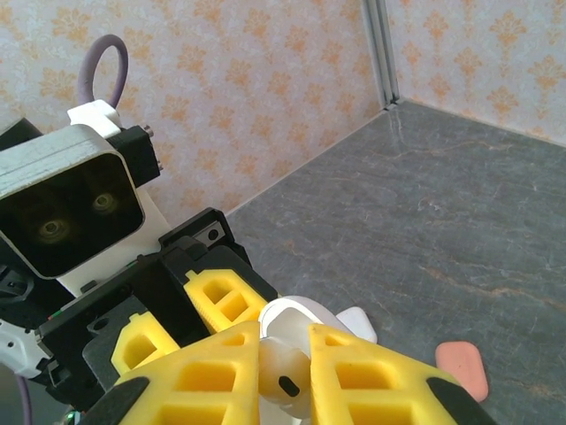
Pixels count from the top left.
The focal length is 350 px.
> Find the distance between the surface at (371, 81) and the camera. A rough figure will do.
The surface at (371, 81) sits about 33 inches away.
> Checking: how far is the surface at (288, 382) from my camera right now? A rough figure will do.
I'd say 4 inches.
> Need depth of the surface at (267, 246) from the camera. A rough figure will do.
It's roughly 24 inches from the lens.
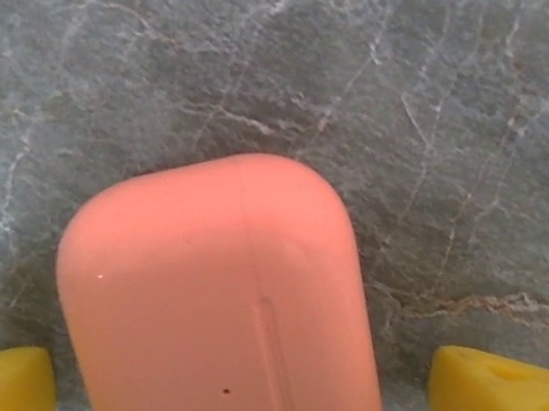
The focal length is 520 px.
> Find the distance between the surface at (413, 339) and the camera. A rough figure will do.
The surface at (413, 339) sits about 4 inches away.
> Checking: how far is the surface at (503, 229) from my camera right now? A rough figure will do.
I'd say 4 inches.
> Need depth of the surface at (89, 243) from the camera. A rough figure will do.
It's roughly 3 inches from the lens.
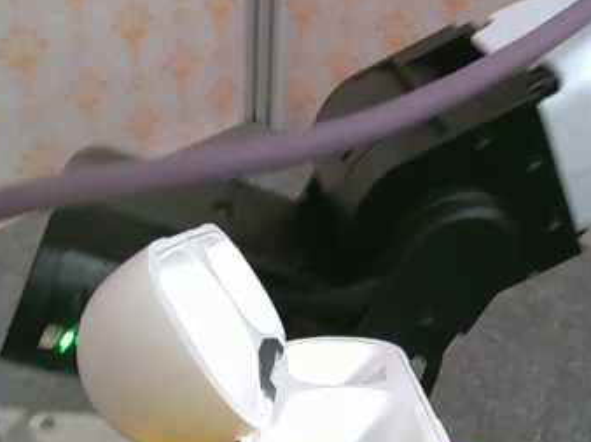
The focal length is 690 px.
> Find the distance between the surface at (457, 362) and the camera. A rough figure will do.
The surface at (457, 362) sits about 22 inches away.
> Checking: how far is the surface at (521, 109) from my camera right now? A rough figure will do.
I'd say 7 inches.
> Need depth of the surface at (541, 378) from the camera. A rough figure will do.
It's roughly 22 inches from the lens.
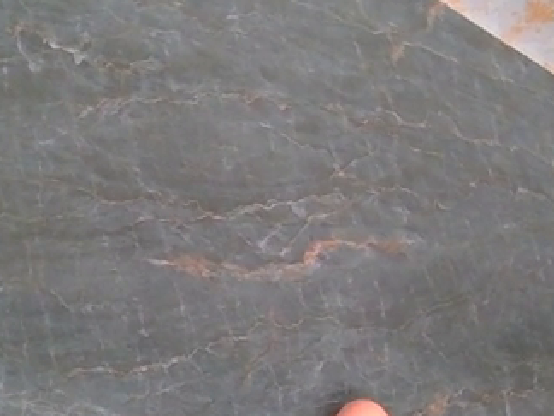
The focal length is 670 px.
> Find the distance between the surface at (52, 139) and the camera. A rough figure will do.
The surface at (52, 139) sits about 13 inches away.
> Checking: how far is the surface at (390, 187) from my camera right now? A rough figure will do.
I'd say 17 inches.
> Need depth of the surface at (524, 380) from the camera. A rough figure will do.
It's roughly 17 inches from the lens.
